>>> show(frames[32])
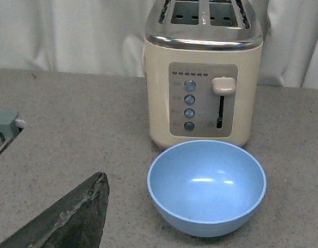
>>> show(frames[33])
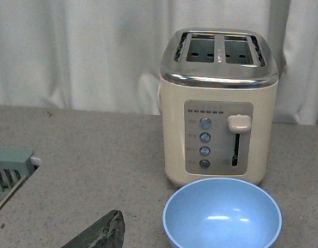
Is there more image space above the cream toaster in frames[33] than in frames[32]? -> yes
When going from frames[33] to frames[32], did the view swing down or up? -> down
